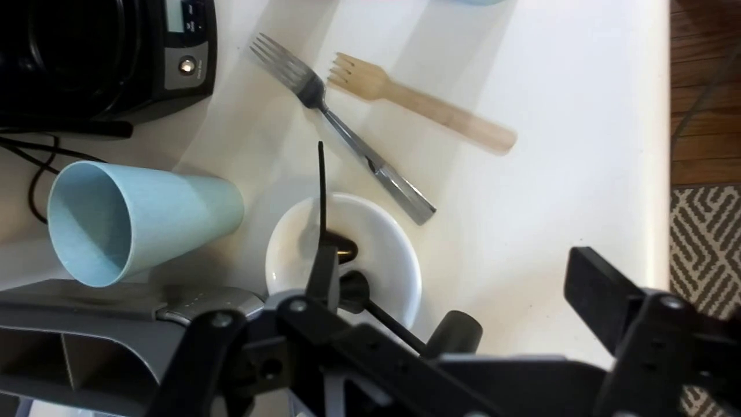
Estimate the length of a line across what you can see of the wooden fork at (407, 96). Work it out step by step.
True size ≈ 15.4 cm
Edge pixels: (333, 67), (516, 139)
Apparent size = √((516 − 333)² + (139 − 67)²) = 197 px
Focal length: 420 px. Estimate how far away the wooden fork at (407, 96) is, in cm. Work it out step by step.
Distance from the camera = focal length × true size / apparent size = 420 × 15.4 / 197 = 32.8 cm
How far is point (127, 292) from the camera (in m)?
0.346
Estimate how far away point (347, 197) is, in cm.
32.4
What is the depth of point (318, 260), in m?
0.144
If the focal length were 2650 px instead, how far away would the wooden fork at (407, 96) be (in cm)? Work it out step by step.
Distance from the camera = focal length × true size / apparent size = 2650 × 15.4 / 197 = 207.2 cm
